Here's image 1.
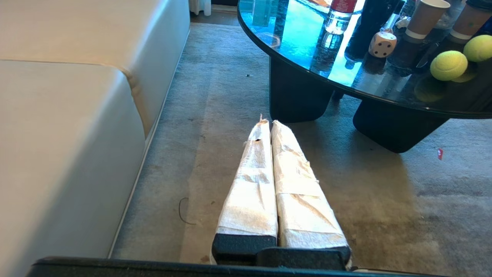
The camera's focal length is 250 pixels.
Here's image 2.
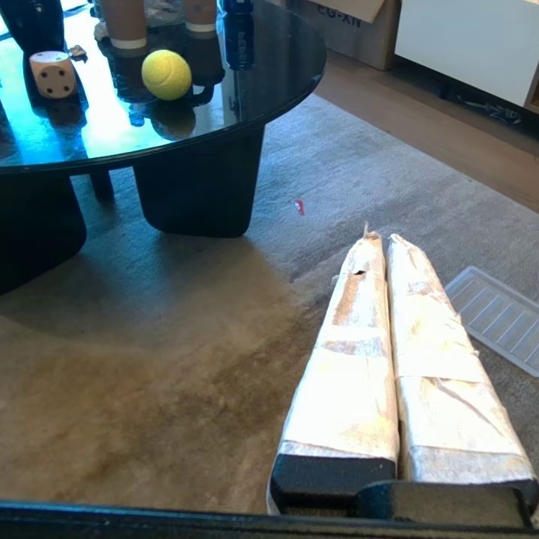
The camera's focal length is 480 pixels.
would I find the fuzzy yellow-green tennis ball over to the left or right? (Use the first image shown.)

right

